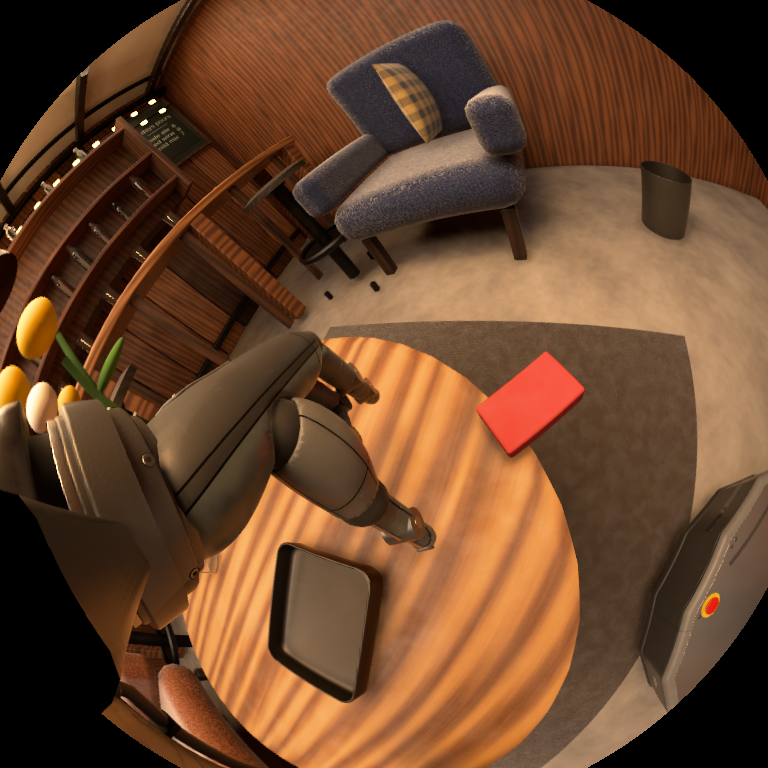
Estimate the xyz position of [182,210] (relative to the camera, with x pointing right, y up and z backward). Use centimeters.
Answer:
(-183.9, 158.4, -150.7)

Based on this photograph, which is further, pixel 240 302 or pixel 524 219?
pixel 240 302

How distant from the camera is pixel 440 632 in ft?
0.511

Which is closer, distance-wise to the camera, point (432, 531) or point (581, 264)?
point (432, 531)

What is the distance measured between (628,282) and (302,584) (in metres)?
1.242

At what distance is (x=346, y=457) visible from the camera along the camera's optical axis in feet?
0.304

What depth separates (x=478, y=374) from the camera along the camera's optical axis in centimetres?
81.4

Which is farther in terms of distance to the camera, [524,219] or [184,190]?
[184,190]

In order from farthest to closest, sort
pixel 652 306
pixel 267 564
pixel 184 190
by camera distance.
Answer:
1. pixel 184 190
2. pixel 652 306
3. pixel 267 564

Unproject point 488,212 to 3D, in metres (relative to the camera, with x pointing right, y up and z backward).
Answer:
(0.605, 0.993, -1.207)

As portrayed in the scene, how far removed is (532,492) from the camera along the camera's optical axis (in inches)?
7.25

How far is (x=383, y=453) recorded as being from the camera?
281mm

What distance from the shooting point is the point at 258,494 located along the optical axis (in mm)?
66

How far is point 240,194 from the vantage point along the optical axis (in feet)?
3.615

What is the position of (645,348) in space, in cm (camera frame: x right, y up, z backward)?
(80.8, 11.0, -51.5)

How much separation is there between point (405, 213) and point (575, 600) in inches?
44.73

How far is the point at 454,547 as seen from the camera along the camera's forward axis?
19.5 centimetres

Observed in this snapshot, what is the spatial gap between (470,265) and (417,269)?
29.5 centimetres

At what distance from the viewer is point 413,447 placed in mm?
266

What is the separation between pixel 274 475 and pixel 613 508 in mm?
750

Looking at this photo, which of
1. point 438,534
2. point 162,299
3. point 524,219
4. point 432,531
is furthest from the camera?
point 162,299

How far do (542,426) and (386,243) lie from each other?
5.611 ft

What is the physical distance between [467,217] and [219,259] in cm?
143.3
